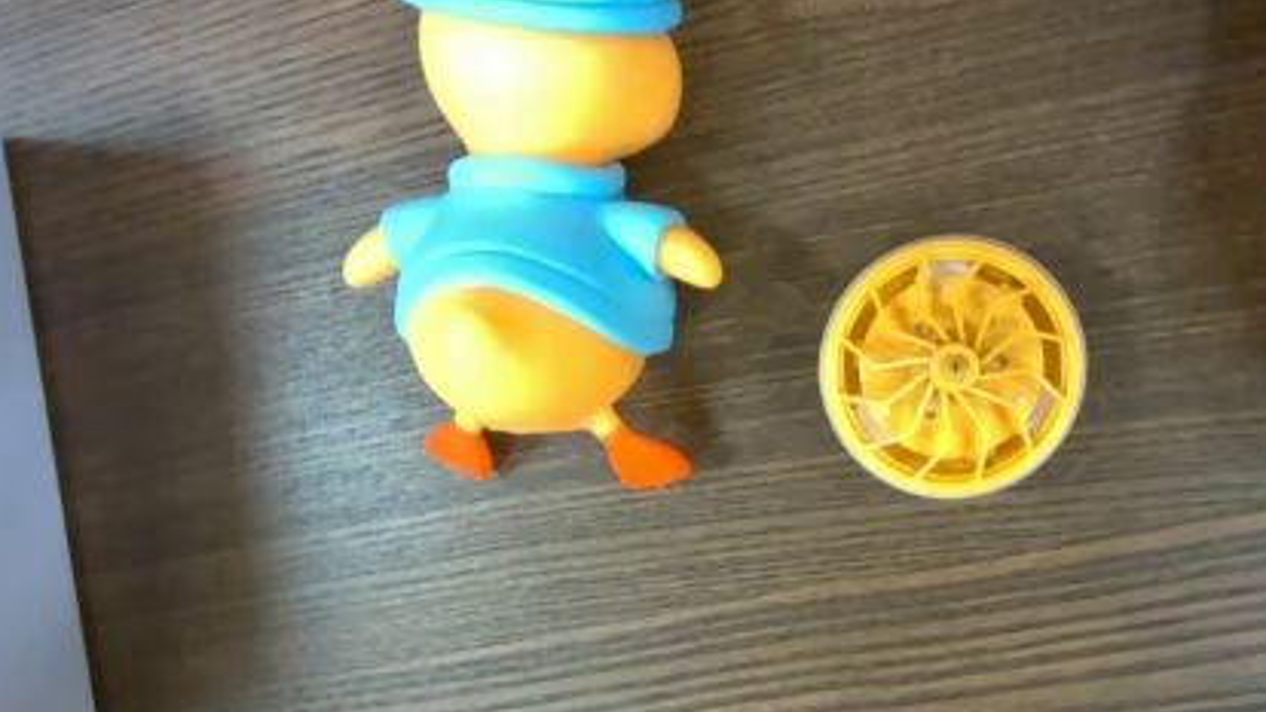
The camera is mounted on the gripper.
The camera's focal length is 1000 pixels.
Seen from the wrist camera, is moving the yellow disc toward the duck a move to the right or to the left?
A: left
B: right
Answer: A
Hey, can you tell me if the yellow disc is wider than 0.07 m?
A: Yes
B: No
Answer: B
